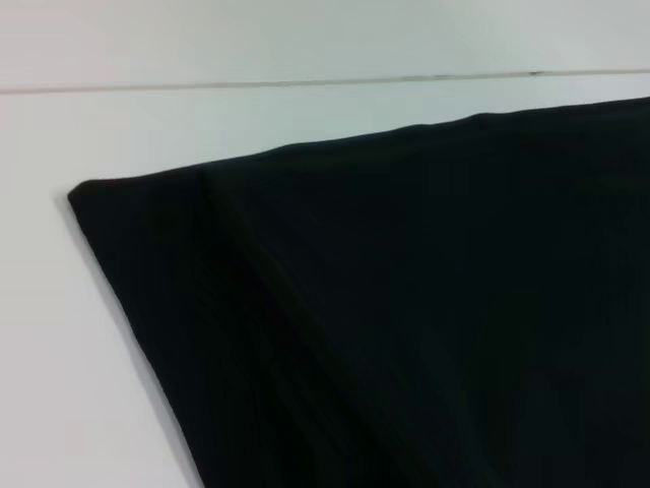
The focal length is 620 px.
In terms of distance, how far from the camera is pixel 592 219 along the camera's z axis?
1.256 feet

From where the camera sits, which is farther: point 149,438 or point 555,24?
point 555,24

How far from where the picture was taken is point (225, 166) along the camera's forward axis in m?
0.281

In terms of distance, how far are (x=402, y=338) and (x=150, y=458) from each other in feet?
0.369

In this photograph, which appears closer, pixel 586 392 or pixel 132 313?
pixel 132 313

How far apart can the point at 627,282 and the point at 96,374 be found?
0.950 ft

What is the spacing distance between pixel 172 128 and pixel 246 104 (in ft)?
0.171

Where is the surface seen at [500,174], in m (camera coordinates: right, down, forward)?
(0.110, -0.044, 0.377)

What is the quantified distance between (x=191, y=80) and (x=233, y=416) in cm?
20.0

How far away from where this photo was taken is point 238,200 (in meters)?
0.264

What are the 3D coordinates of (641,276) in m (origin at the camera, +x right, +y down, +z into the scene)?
(0.189, 0.017, 0.366)

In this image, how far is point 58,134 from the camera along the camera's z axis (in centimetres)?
28.6

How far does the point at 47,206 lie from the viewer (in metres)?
0.259

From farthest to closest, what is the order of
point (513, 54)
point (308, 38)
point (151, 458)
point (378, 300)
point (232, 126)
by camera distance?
point (513, 54)
point (308, 38)
point (232, 126)
point (378, 300)
point (151, 458)

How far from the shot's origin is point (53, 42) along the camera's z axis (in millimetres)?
325

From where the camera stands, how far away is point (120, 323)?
236 mm

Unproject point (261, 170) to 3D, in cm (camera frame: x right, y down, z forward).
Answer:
(-2.6, -3.5, 28.1)

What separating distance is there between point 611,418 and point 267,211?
18.6cm

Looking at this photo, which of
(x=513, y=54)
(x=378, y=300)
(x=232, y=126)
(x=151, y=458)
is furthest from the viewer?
(x=513, y=54)

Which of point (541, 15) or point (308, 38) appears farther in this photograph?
point (541, 15)

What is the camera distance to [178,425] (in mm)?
219

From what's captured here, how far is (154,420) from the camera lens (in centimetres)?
21.8

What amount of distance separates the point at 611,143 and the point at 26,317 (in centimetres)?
40.4
